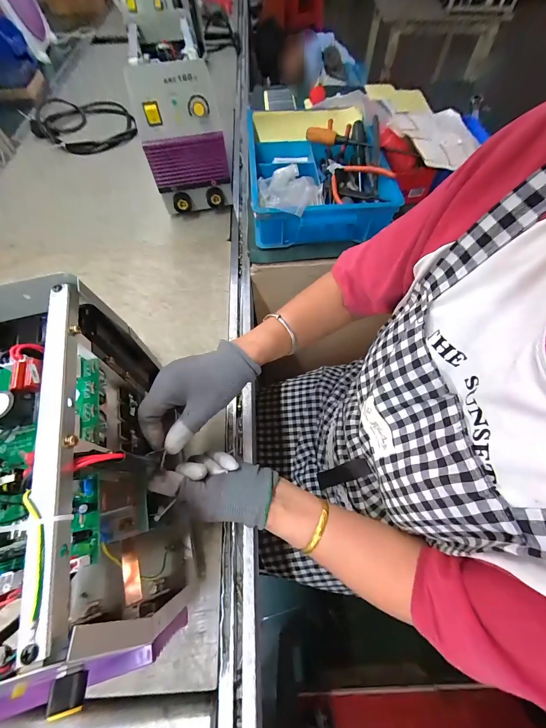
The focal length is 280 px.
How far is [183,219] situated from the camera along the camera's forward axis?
0.66 meters

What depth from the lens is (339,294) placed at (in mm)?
400

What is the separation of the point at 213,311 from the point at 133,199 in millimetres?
374

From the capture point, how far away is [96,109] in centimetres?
87.7

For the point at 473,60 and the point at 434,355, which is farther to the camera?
the point at 473,60

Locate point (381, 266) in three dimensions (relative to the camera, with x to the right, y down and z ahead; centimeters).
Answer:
(12.6, -11.2, 33.0)

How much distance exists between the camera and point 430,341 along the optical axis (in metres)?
0.25

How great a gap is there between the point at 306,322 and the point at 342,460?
0.22m

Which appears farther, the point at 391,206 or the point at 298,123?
the point at 298,123

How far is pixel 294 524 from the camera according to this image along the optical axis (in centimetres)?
31.0

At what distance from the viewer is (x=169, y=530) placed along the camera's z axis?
0.36 meters

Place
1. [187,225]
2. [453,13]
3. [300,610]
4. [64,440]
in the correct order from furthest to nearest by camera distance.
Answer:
[453,13], [300,610], [187,225], [64,440]

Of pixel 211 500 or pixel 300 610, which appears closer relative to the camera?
pixel 211 500

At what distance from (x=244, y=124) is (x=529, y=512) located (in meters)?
1.04

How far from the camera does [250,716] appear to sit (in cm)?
29.2

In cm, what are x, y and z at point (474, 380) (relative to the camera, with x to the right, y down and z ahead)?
(16.8, 1.4, 23.5)

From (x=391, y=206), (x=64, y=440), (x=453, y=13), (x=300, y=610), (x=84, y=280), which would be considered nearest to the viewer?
(x=64, y=440)

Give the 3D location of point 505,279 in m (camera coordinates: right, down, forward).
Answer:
(0.173, -0.062, 0.210)

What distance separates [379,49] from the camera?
1669 mm

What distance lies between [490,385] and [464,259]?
10.9 centimetres

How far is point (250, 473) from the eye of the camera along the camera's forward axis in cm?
33.3

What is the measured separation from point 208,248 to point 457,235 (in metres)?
0.49

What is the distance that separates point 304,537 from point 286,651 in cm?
80.8
